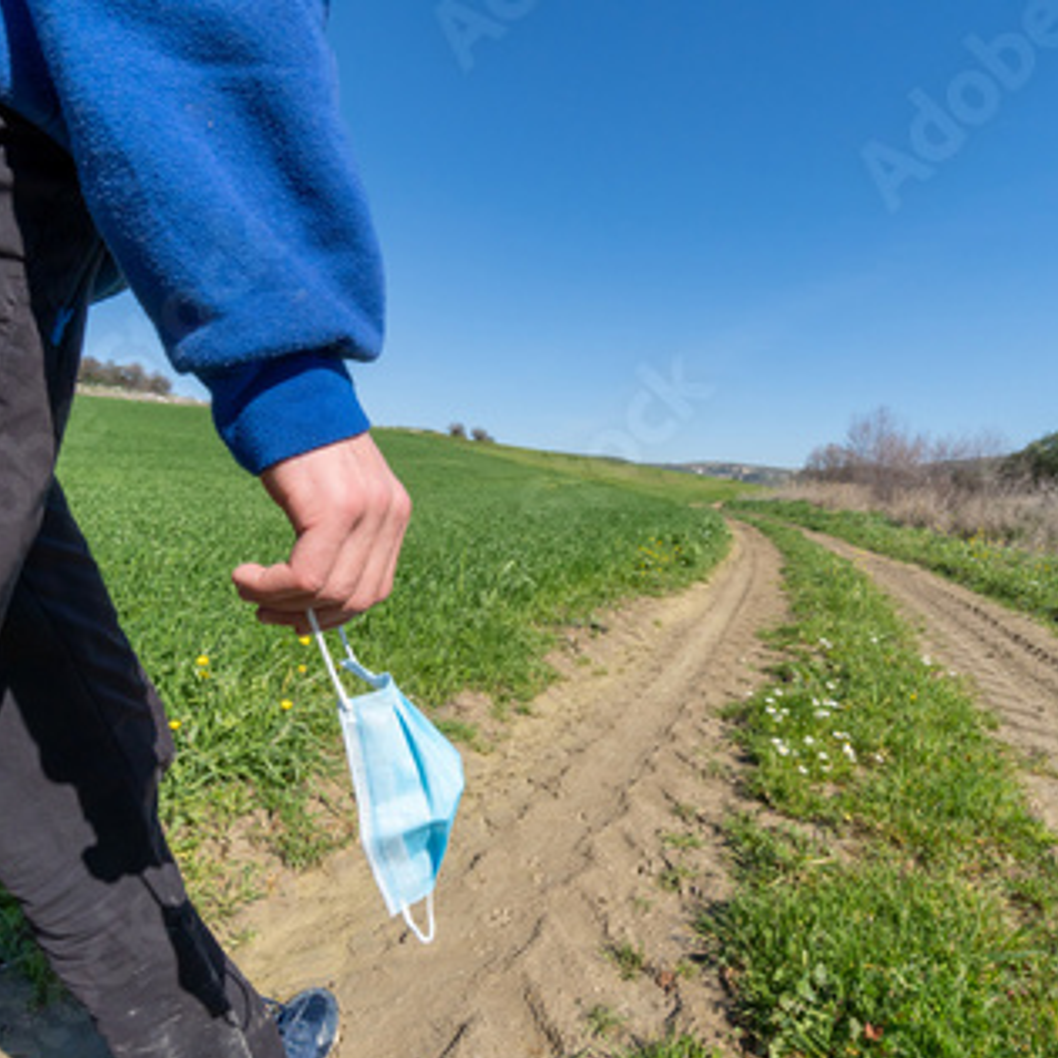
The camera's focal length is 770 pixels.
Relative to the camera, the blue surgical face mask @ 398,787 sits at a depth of 41.0 cm.
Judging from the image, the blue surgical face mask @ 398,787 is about 17.0 cm long.
